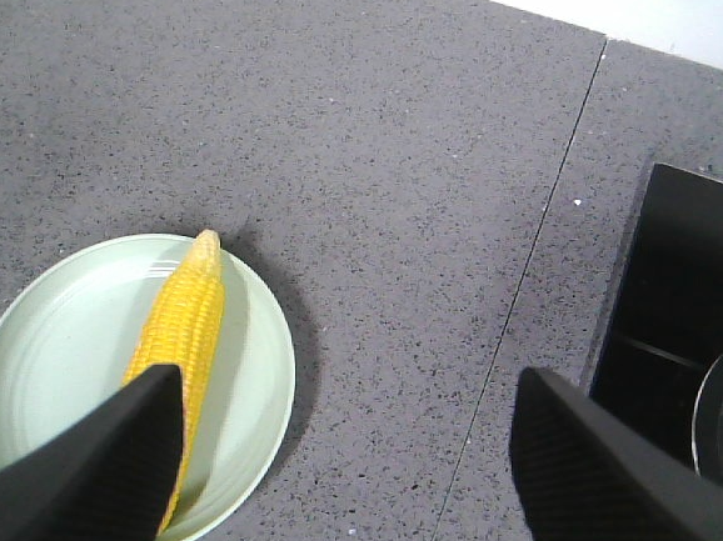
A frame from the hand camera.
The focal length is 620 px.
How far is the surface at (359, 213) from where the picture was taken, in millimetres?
447 mm.
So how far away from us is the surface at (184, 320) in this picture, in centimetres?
36.3 cm.
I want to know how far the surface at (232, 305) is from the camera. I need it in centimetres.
40.6 cm.
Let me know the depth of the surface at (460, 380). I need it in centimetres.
39.7 cm.
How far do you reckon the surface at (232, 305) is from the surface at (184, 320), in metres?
0.047 m.
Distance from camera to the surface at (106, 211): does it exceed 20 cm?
Yes.
